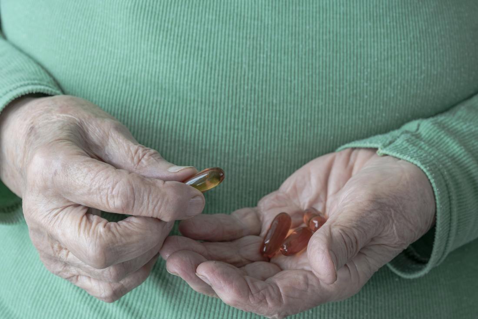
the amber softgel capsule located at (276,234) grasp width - 9 millimeters
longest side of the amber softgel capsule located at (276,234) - 24 millimeters
